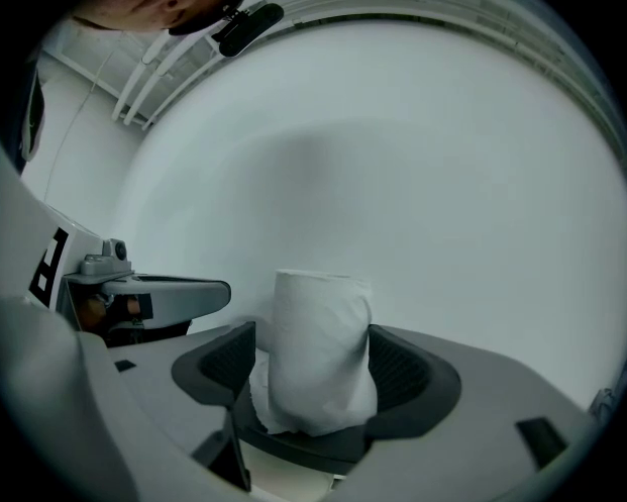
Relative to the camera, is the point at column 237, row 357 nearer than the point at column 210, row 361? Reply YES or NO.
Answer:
NO
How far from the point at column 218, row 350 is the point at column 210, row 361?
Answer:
0.6 centimeters
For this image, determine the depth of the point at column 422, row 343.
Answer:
5.2 centimeters
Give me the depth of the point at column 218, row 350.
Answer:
5.0 centimeters
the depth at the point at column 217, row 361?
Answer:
4.7 centimeters
